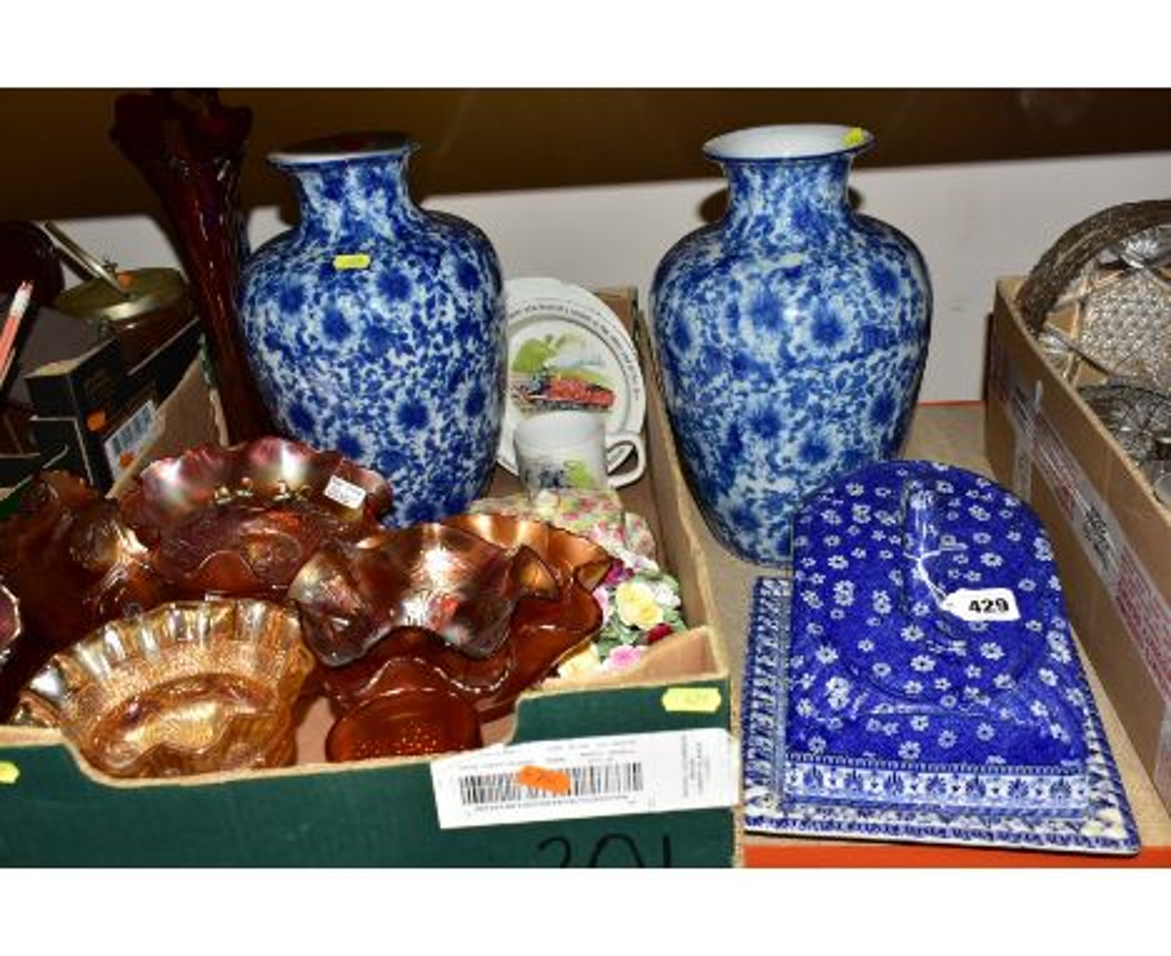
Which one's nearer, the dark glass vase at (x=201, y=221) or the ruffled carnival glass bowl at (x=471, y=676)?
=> The ruffled carnival glass bowl
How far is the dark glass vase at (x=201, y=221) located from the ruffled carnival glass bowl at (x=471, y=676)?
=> 0.422m
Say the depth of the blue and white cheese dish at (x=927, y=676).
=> 1.041m
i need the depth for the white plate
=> 1.417m
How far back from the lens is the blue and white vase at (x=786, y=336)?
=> 1.173m
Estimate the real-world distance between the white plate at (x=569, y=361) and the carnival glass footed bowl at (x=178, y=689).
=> 0.465m
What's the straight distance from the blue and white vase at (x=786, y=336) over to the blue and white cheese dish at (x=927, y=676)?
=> 0.254m
